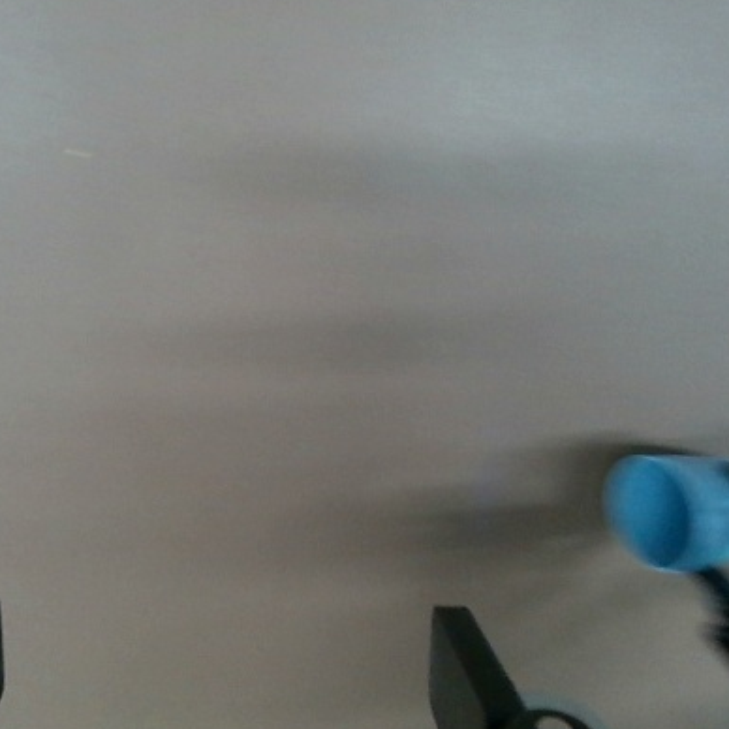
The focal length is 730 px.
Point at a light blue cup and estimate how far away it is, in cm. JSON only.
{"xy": [677, 511], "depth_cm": 48.6}
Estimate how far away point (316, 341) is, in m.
0.469
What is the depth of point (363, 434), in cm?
49.6
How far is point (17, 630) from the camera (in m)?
0.497
